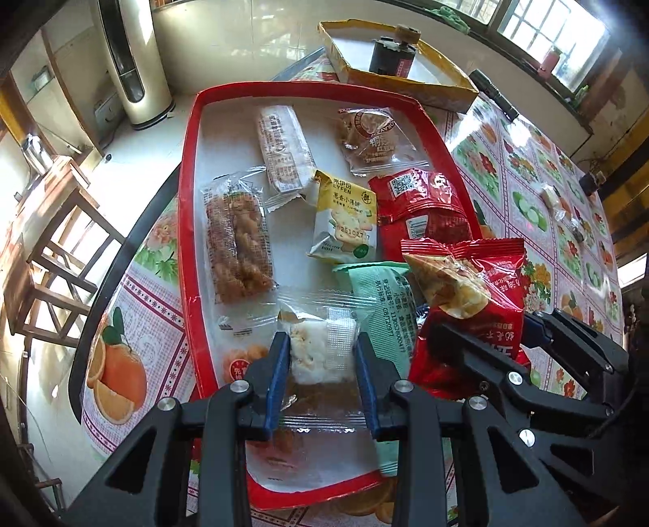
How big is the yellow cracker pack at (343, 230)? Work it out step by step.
Real size: about 5.2 cm
Edges: (340, 263), (348, 181)
Apparent size = sqrt((348 - 340)^2 + (263 - 181)^2) = 82 px
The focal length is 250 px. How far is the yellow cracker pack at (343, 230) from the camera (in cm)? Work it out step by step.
Depth = focal length * real size / apparent size = 250 * 5.2 / 82 = 15.9 cm
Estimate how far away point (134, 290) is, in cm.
14.0
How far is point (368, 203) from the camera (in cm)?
15.9
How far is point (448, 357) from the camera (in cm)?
9.9
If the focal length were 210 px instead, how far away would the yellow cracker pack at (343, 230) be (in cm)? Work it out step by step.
Depth = focal length * real size / apparent size = 210 * 5.2 / 82 = 13.3 cm
